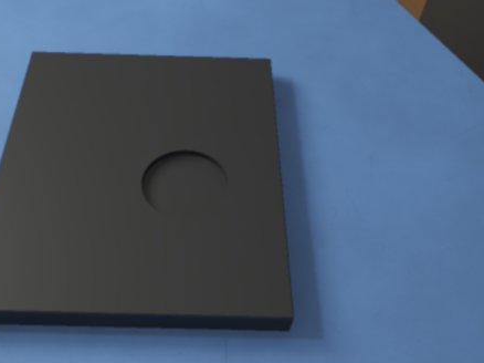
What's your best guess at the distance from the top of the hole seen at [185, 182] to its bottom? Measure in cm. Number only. 0.3
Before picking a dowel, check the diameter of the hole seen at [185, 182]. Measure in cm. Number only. 3.8
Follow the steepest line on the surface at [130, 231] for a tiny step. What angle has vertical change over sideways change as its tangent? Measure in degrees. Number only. 0
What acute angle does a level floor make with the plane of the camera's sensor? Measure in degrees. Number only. 39
